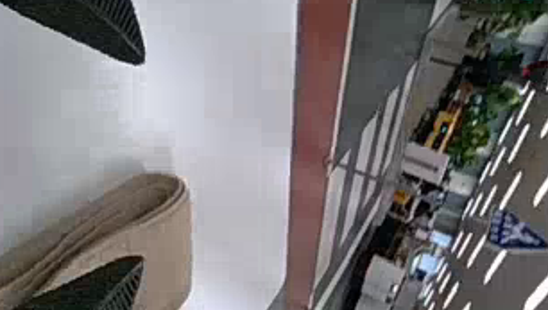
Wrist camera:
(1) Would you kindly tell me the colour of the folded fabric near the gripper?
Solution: The folded fabric is beige-brown.
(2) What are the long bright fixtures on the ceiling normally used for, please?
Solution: Lighting the room.
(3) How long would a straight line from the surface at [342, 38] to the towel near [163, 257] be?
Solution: 283 centimeters.
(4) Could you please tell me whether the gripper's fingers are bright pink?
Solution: No, they aren't.
